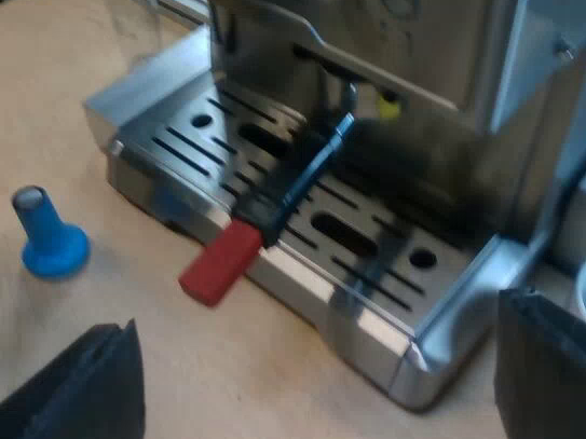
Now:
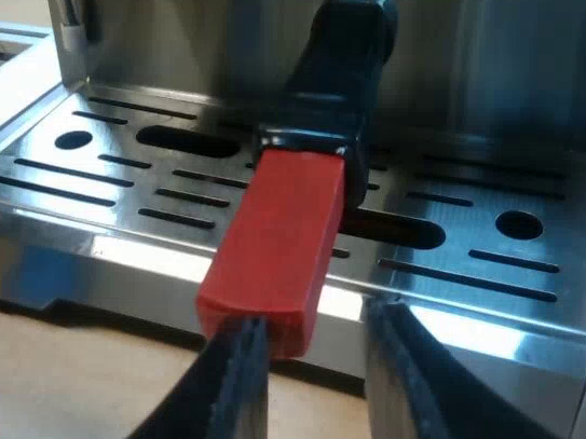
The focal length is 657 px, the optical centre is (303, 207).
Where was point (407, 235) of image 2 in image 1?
[357, 245]
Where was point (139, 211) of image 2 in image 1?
[221, 184]
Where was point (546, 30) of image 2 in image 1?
[482, 145]
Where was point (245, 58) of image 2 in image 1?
[314, 95]
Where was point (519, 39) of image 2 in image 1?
[467, 144]
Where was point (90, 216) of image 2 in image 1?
[194, 179]
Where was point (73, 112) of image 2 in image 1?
[209, 100]
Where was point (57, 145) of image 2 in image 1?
[192, 122]
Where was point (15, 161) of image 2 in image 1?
[166, 128]
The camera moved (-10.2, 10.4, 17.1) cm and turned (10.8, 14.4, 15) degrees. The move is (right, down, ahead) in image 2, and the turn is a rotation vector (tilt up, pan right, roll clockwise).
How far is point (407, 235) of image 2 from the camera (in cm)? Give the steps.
Same point in image 1: (357, 245)
Lens distortion: small
Without the rotation = (357, 245) rotated by (-10.8, -14.4, -15) degrees = (216, 378)
Shift in x = 216 - 407 = -191 px
Pixels from centre = 216 - 303 = -87 px
Depth = (focal length * move right - pixels from centre * move ahead) / shift = (657 * (-10.2) - (-87) * 17.1) / (-191) = (-6701.4 - (-1487.7)) / (-191) = -5213.7 / (-191) = 27.3 cm
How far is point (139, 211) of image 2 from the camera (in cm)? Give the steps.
Same point in image 1: (221, 184)
Lens distortion: small
Without the rotation = (221, 184) rotated by (-10.8, -14.4, -15) degrees = (56, 357)
Shift in y = 357 - 211 = 146 px
Pixels from centre = 357 - 207 = 150 px
Depth = (focal length * move down - pixels from centre * move ahead) / shift = (657 * 10.4 - 150 * 17.1) / 146 = (6832.8 - 2565) / 146 = 4267.8 / 146 = 29.2 cm
